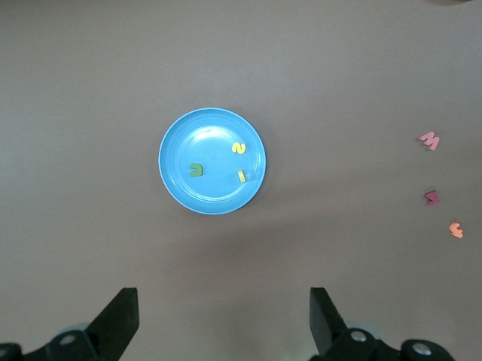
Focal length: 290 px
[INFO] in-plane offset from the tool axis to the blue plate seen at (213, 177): left by 4.7 cm, up by 4.0 cm
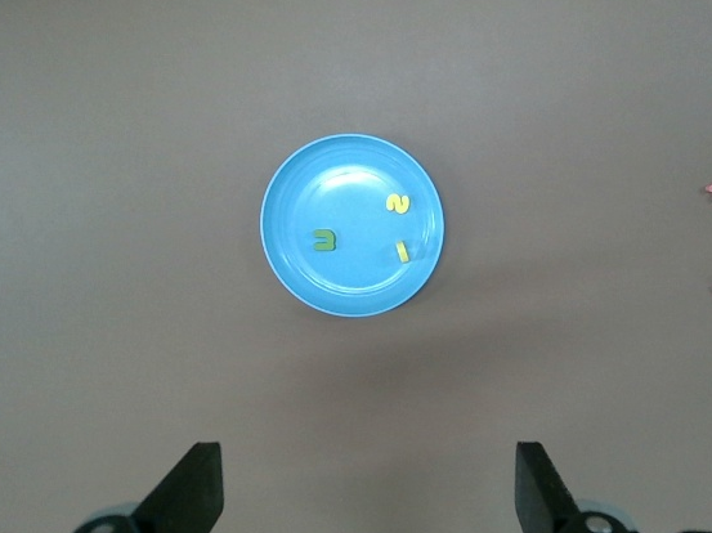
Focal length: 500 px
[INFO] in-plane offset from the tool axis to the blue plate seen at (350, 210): left by 4.7 cm, up by 8.7 cm
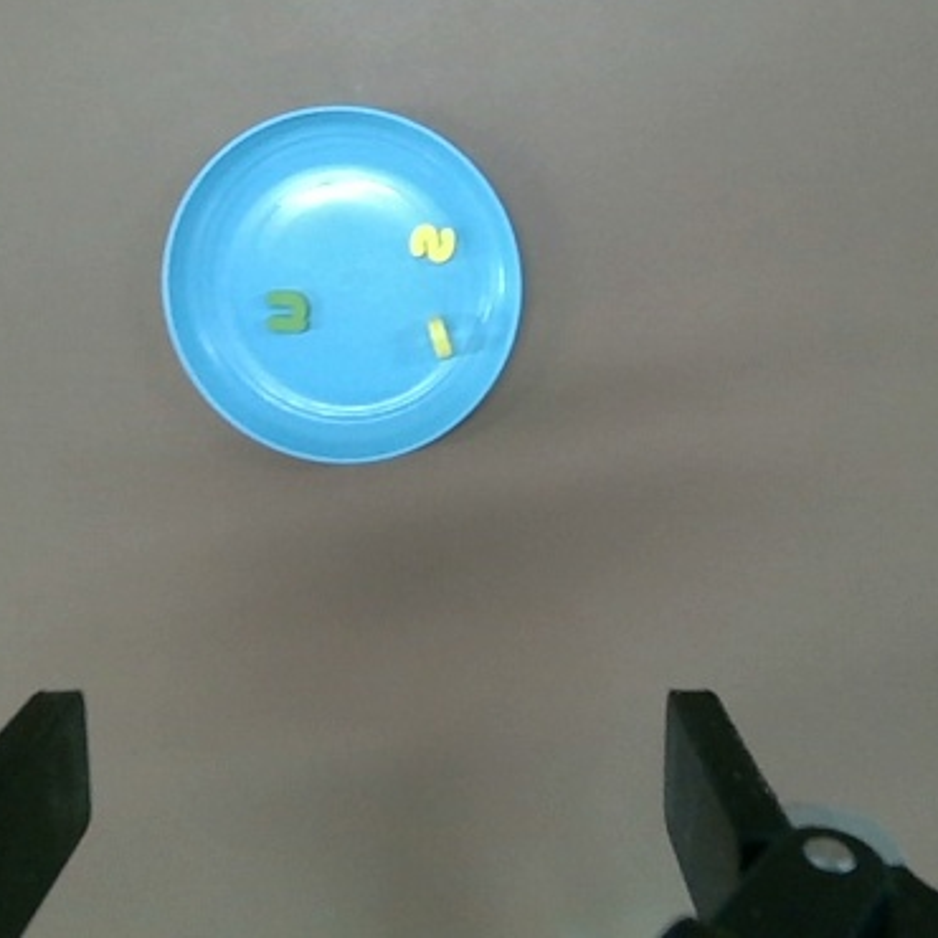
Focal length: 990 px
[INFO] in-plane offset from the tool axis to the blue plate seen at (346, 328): left by 4.5 cm, up by 3.4 cm
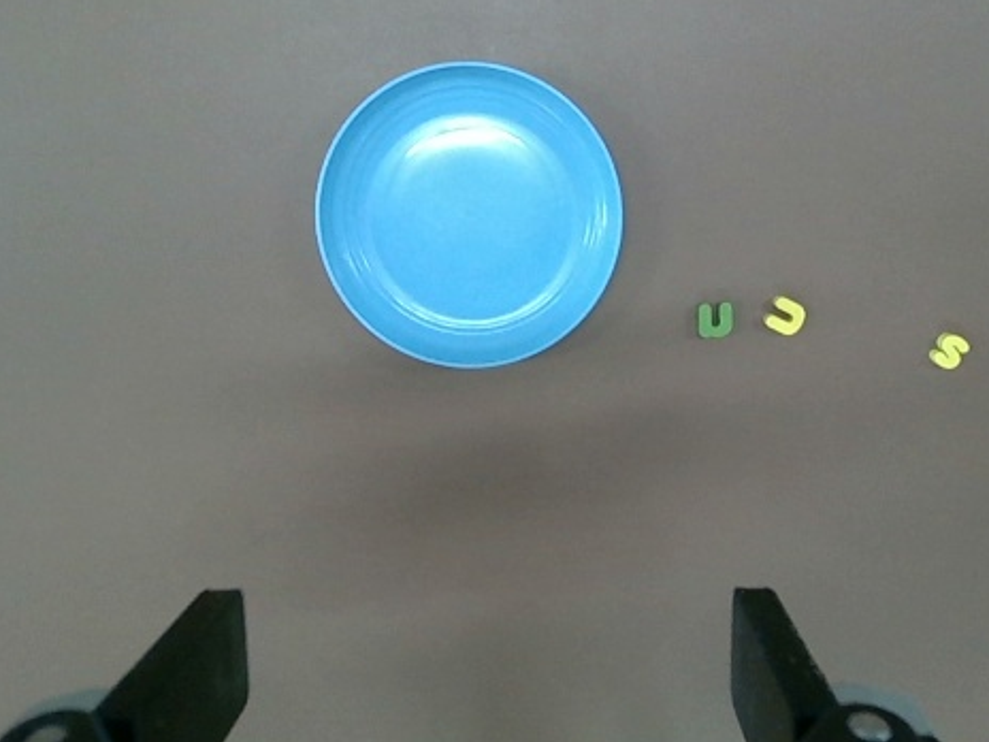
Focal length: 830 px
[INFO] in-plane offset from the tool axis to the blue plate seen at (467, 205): left by 4.1 cm, up by 8.7 cm
